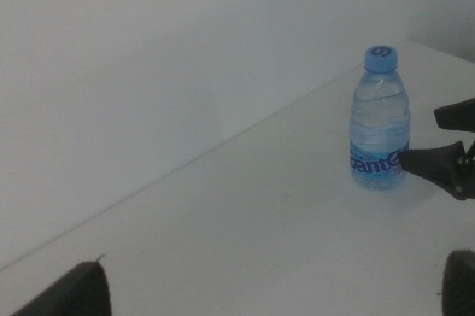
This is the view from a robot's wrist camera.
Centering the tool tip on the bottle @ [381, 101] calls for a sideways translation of 0.12 m right.
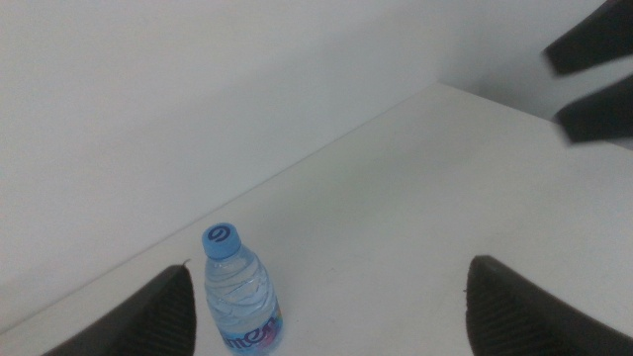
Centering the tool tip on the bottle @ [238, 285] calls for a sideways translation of 0.07 m left.
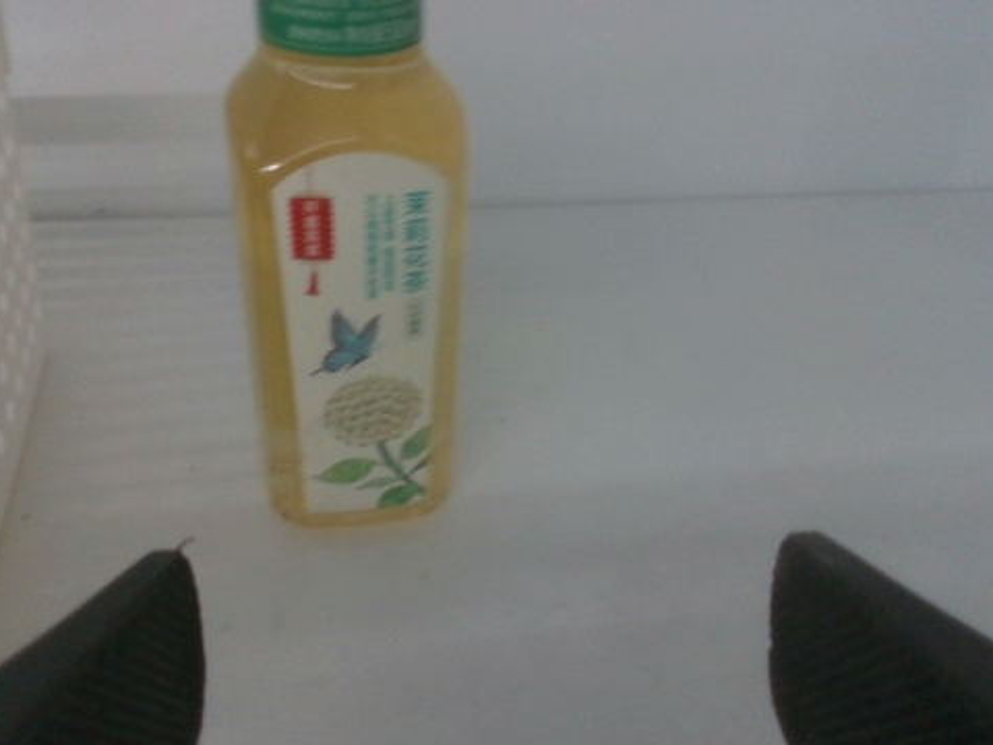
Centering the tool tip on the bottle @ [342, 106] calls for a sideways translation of 0.03 m left.
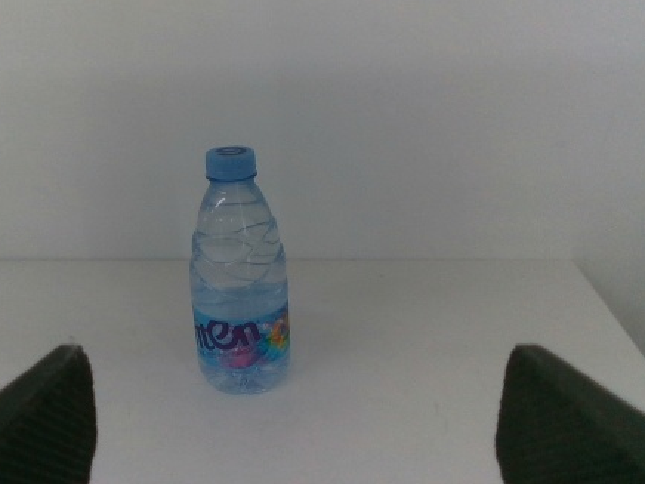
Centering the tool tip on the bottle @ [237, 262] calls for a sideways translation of 0.02 m left.
